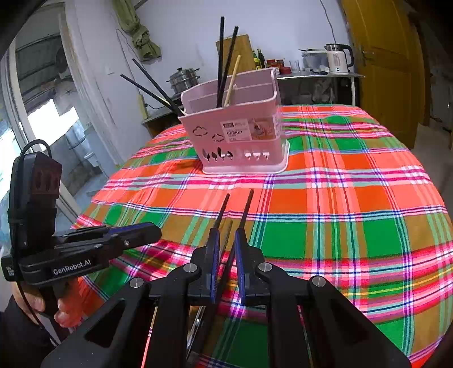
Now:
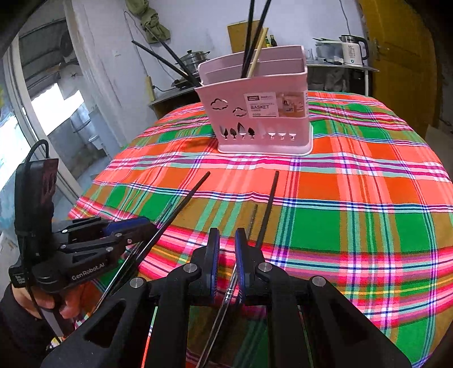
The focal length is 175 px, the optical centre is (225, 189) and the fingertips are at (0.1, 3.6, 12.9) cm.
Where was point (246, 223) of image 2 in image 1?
[223, 237]
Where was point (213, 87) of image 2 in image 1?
[193, 117]
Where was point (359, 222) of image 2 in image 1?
[325, 231]
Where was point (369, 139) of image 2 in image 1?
[344, 151]
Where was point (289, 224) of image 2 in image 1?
[260, 236]
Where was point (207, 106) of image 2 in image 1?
[189, 133]
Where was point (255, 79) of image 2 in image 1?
[228, 108]
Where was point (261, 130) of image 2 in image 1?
[238, 152]
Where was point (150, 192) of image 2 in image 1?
[143, 211]
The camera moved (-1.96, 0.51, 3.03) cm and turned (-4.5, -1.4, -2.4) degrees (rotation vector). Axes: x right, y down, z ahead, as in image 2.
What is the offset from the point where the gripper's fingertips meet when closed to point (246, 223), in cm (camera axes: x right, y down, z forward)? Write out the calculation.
Match in image 1: (223, 237)
Lens distortion: small
With the camera's turn undone = (223, 237) rotated by (4.5, 1.4, 2.4) degrees = (226, 222)
Disparity in x = 226 - 246 = -20 px
Pixels from centre = 226 - 225 = 1 px
Depth = (focal length * move right - pixels from centre * move ahead) / disparity = (175 * (-1.96) - 1 * 3.03) / (-20) = (-343 - 3.03) / (-20) = -346.03 / (-20) = 17.3 cm
Right of the camera = (x - centre x) * depth / focal length = (246 - 225) * 17.3 / 175 = 2.1 cm
Down from the camera = (y - centre y) * depth / focal length = (223 - 189) * 17.3 / 175 = 3.4 cm
Offset = (right, down, depth) - fingertips = (2.1, 3.4, 17.3) - (0.1, 3.6, 12.9) = (2.0, -0.2, 4.4) cm
Between the fingers? no
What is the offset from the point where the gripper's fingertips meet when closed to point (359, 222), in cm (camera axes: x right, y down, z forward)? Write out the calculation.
Match in image 1: (325, 231)
Lens distortion: too large to triangulate
Estimated depth: about 12.2 cm
Right of the camera: about 12.2 cm
Down from the camera: about 2.9 cm
Offset = (right, down, depth) - fingertips = (12.2, 2.9, 12.2) - (0.1, 3.6, 12.9) = (12.1, -0.7, -0.7) cm
Between the fingers? no
